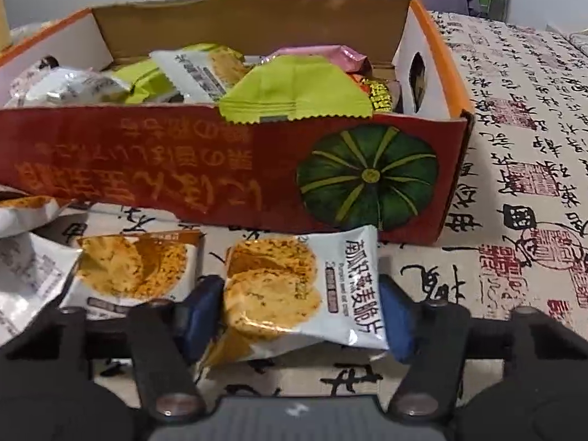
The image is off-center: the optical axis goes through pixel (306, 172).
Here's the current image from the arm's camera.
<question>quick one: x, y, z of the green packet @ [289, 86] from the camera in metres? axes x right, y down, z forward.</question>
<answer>(-0.003, -0.040, 0.158)</answer>
